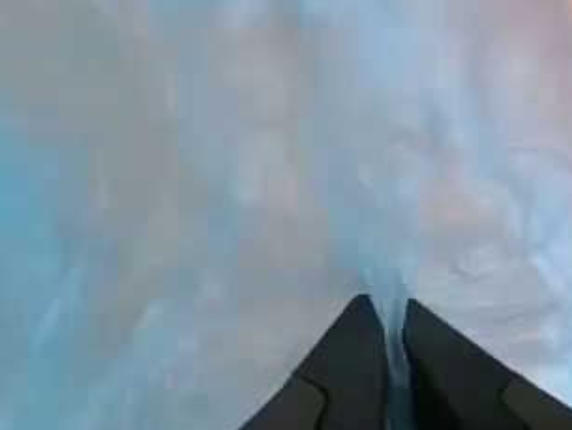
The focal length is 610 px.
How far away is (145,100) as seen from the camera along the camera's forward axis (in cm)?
15.7

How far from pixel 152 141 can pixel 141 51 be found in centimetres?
2.3

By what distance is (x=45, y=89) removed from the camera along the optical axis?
149 millimetres

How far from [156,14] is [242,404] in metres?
0.10

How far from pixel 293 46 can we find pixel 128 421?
10.4 cm

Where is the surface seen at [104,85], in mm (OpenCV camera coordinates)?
(-45, -32, 154)

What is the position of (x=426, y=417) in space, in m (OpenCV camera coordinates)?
(0.018, 0.026, 0.076)

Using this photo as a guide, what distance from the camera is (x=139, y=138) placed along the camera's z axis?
15.6cm

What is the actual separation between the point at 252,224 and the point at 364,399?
0.09 metres

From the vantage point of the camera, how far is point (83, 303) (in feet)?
0.48

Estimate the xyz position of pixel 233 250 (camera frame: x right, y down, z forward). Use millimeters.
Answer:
(-13, 9, 156)

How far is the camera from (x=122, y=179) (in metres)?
0.15

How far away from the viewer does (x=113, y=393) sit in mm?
146

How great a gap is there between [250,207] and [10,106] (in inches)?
2.39

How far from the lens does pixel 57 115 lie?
0.15 meters

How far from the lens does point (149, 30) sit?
158mm

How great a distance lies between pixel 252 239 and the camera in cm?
15.7

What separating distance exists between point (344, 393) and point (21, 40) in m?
0.12
